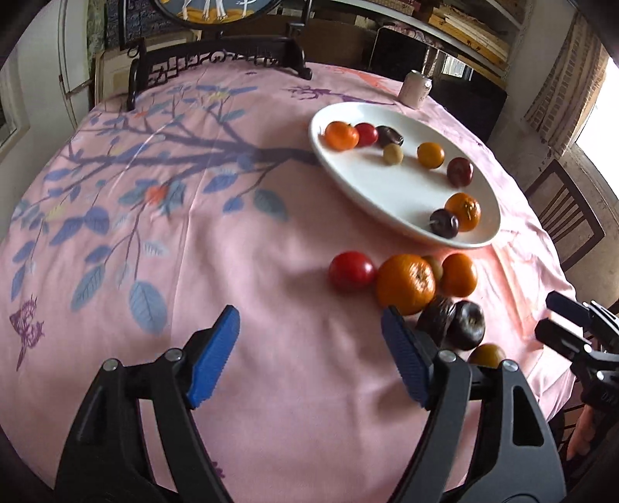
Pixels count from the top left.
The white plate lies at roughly 23.8 centimetres from the camera.
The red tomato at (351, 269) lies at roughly 15.3 centimetres from the camera.
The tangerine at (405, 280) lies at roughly 14.5 centimetres from the camera.
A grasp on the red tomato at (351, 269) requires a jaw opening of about 3.2 centimetres.
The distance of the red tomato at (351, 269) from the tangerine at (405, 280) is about 3.7 centimetres.
